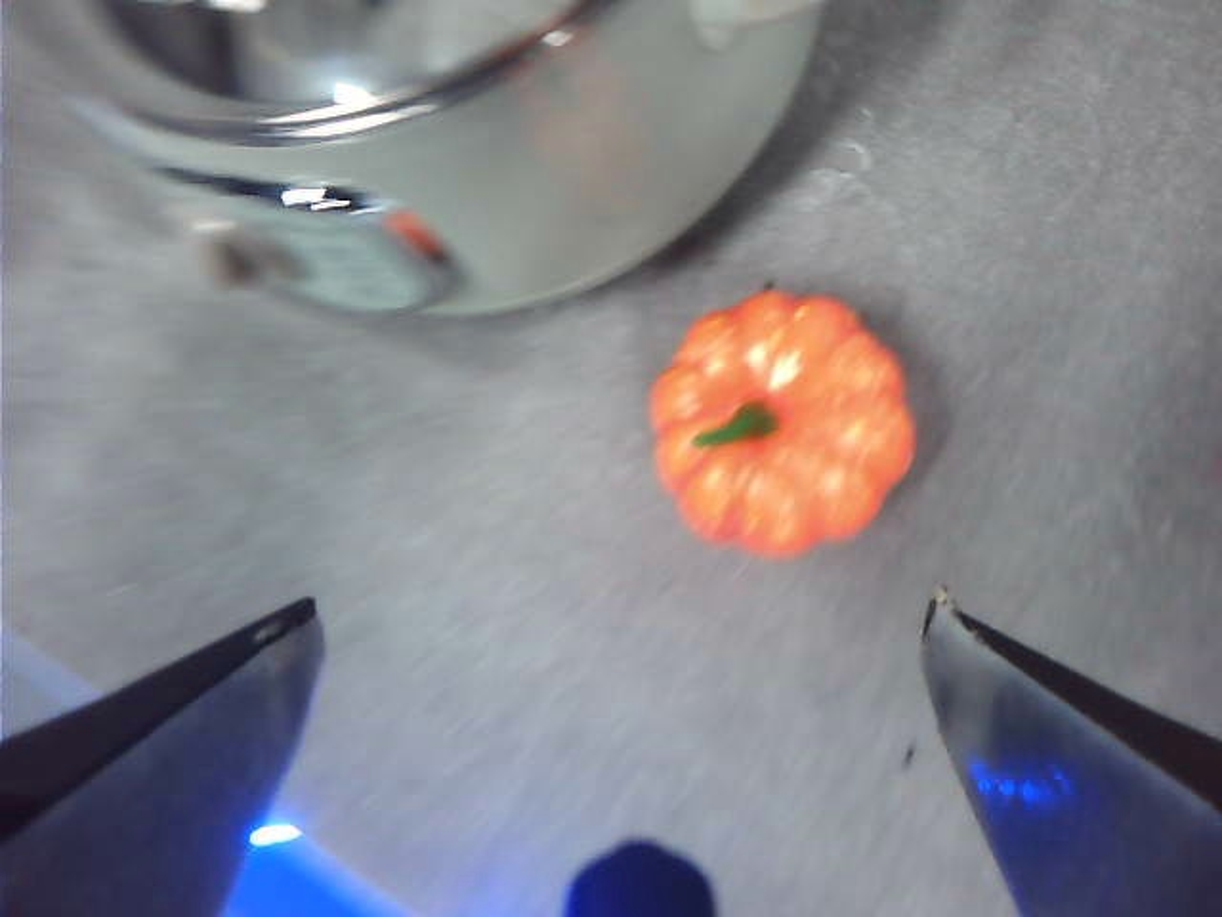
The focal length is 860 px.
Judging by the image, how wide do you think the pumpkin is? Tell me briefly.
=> I'd say 3.2 inches.
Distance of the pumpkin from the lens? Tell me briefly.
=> It's about 10.1 inches away.
